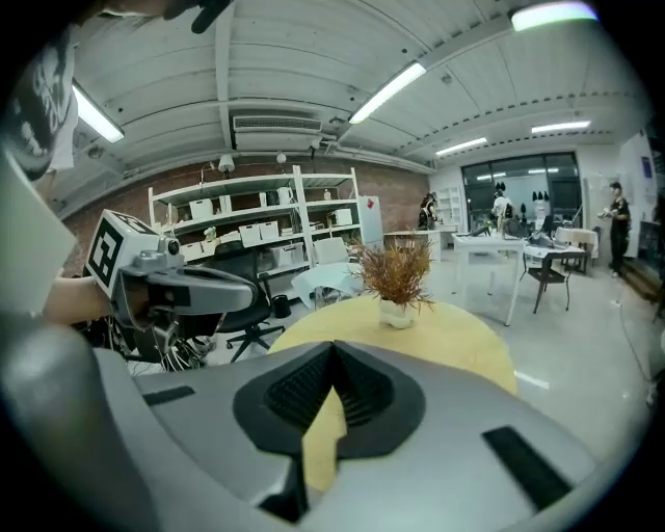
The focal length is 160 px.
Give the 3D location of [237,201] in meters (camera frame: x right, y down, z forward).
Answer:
(-1.491, -0.974, 2.152)

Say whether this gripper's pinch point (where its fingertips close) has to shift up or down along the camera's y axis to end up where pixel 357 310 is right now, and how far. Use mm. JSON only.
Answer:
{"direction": "down", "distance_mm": 115}

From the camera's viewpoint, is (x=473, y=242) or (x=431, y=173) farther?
(x=431, y=173)

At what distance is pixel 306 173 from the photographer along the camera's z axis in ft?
8.663

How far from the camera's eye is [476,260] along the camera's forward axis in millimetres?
1161

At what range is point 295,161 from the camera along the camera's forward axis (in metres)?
2.530

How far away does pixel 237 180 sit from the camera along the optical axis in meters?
1.656

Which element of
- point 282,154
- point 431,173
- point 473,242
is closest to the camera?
point 473,242

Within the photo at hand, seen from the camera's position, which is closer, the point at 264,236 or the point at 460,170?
the point at 264,236

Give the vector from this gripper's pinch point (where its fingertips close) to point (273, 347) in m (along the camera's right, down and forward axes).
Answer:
(-0.161, 0.190, 0.296)

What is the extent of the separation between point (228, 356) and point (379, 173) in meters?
4.481

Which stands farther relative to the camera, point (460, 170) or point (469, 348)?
point (460, 170)

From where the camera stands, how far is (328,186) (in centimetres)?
281.9

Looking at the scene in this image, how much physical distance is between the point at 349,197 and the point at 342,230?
63.9 cm

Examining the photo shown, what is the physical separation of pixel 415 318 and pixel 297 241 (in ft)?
6.659

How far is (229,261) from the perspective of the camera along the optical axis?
150.4 cm

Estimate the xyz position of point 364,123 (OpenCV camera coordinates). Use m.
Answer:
(0.578, -2.532, 2.247)

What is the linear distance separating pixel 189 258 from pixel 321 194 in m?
2.361

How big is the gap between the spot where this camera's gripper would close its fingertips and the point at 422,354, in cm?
31.5

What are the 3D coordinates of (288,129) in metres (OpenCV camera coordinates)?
(-0.618, -1.882, 1.767)

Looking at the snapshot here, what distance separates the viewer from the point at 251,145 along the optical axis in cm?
194.3

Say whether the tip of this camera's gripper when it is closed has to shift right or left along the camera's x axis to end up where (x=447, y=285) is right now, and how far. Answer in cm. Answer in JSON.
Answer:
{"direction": "right", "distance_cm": 182.3}

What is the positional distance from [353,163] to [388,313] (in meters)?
3.615

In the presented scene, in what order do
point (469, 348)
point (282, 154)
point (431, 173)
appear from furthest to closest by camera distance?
point (431, 173) > point (282, 154) > point (469, 348)

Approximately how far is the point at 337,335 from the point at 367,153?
3.451 metres

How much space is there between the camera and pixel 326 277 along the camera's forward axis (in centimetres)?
116.5

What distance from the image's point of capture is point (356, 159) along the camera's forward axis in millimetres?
3025
